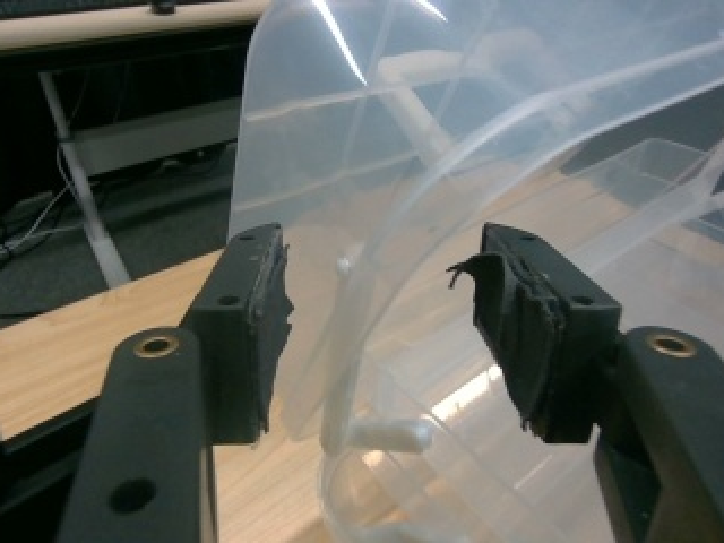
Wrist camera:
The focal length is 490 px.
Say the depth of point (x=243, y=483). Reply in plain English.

Point (x=243, y=483) is at a depth of 32.5 cm.

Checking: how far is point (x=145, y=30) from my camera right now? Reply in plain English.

Point (x=145, y=30) appears at a camera distance of 104.4 cm.

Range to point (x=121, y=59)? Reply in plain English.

The camera is separated from point (x=121, y=59) by 99.7 cm.

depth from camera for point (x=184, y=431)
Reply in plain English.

The image puts point (x=184, y=431) at a depth of 5.7 cm.

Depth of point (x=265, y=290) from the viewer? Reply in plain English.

The depth of point (x=265, y=290) is 8.5 cm.

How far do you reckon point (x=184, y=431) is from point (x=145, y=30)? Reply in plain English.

Point (x=184, y=431) and point (x=145, y=30) are 121.2 cm apart.

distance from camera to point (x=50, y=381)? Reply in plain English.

The scene depth at point (x=50, y=381) is 38.8 cm.

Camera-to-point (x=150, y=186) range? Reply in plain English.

Measured from the camera, point (x=150, y=186) is 203.4 cm away.

